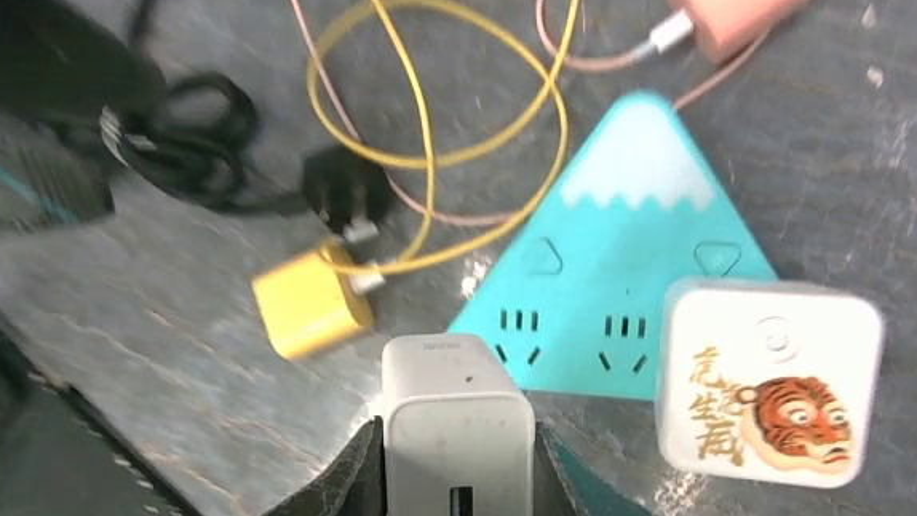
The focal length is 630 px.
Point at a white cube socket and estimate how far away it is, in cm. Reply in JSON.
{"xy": [769, 363], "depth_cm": 17.7}
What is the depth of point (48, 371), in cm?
35.6
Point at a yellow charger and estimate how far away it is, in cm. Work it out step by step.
Position in the image: (315, 307)
Edges: (264, 320), (378, 275)
Size in pixels = √((378 − 264)² + (320 − 275)²) = 123 px
Actual size ≈ 5.7 cm
Distance from the camera = focal length × actual size ÷ size in pixels = 630 × 5.7 ÷ 123 = 29.2 cm
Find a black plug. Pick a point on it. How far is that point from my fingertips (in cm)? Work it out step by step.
Where the fingertips would meet: at (461, 440), depth ≈ 14.9 cm
Black plug: at (347, 187), depth ≈ 28.0 cm
Ahead = object depth − fingertip depth = 28.0 − 14.9 = 13.1 cm
Right of the fingertips ≈ -5.3 cm
Down from the fingertips ≈ -9.5 cm
Distance = √(ahead² + right² + down²) = √(13.1² + (-5.3)² + (-9.5)²) = 17.0 cm
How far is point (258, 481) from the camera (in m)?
0.320
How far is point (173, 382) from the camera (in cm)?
33.5
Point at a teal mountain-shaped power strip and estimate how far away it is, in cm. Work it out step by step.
Position in the image: (638, 216)
Edges: (537, 389), (710, 171)
Size in pixels = √((710 − 537)² + (389 − 171)²) = 278 px
Actual size ≈ 10.5 cm
Distance from the camera = focal length × actual size ÷ size in pixels = 630 × 10.5 ÷ 278 = 23.8 cm
